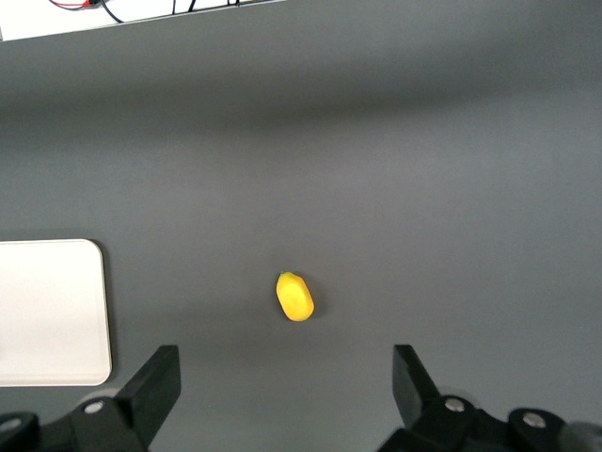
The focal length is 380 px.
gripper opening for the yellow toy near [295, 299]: 2 in.
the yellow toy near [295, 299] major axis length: 3 in.
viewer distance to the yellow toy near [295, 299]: 21 in.
